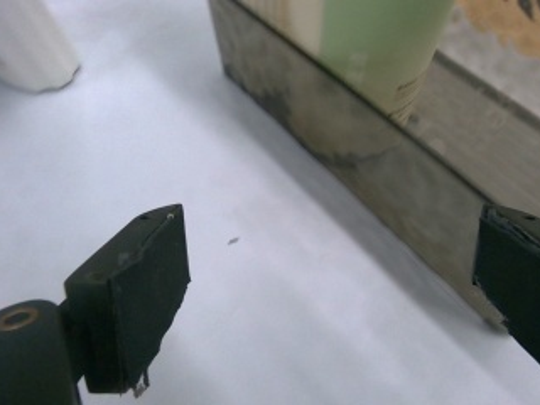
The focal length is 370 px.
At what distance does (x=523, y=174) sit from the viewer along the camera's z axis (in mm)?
223

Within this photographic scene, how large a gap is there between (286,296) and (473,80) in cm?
21.5

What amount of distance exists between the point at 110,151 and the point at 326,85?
0.155 metres

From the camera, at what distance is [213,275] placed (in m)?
0.205

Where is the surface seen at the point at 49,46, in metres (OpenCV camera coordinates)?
(-0.151, -0.108, 0.263)

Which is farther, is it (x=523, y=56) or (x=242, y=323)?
(x=523, y=56)

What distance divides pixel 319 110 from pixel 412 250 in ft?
0.306

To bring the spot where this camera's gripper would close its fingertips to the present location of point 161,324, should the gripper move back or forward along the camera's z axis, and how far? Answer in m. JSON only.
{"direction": "back", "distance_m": 0.028}

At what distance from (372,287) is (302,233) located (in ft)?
0.161

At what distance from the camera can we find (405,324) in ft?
0.606

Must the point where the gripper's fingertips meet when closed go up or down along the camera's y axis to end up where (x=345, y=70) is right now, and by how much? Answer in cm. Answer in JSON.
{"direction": "up", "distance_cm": 6.9}

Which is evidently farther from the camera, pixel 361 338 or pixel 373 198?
pixel 373 198

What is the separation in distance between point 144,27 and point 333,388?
1.006 ft

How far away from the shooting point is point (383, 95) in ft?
0.588

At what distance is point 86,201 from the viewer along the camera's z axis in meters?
0.234

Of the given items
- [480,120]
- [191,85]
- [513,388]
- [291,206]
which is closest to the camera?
[513,388]

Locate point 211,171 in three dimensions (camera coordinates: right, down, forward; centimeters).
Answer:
(-3.7, -2.0, 23.9)

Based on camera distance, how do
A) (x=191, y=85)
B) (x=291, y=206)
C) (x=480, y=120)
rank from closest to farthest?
(x=291, y=206), (x=480, y=120), (x=191, y=85)

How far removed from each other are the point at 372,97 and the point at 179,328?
0.502 ft

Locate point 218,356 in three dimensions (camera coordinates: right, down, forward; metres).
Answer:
(-0.025, 0.077, 0.184)

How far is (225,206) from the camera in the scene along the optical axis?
22.6 centimetres

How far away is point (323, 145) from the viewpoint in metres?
0.218

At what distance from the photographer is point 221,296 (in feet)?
0.652

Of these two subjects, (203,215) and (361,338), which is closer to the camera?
(361,338)

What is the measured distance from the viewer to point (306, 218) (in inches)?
8.60

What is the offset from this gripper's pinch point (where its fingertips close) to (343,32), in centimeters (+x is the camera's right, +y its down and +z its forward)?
(1.4, -8.0, 4.5)

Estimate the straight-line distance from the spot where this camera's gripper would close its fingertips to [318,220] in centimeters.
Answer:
10.7
